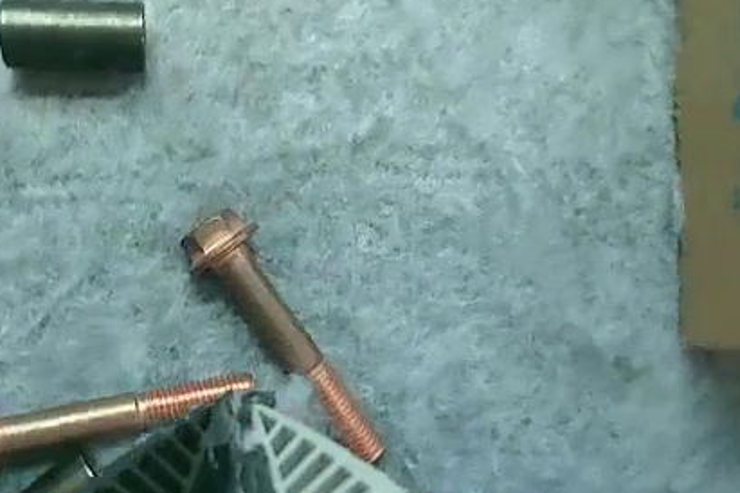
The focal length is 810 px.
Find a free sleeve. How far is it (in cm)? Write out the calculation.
Pixel: (72, 35)
Opposite edges: (70, 72), (73, 0)
Size in the image = √((73 − 70)² + (72 − 0)²) = 72 px
Real size ≈ 1.7 cm
Distance from the camera = focal length × real size ÷ size in the image = 810 × 1.7 ÷ 72 = 19.1 cm
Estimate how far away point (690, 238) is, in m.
0.220
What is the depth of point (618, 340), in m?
0.228
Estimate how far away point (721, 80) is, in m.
0.207
